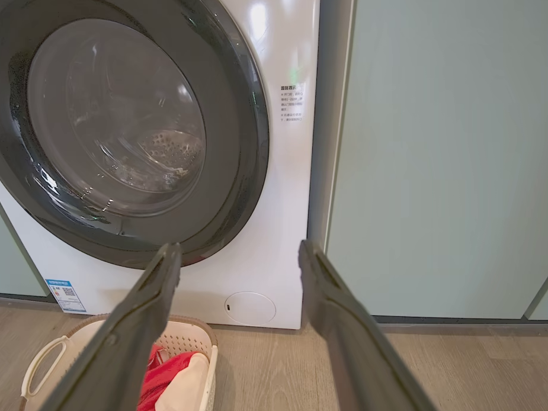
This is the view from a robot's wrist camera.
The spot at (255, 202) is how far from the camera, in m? 0.429 m
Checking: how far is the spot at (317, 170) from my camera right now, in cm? 47.4 cm
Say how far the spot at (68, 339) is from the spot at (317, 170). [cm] 53.4 cm
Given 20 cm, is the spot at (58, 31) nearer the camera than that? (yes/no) no
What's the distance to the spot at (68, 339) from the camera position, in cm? 48.1 cm
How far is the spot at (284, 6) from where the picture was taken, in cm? 34.3 cm
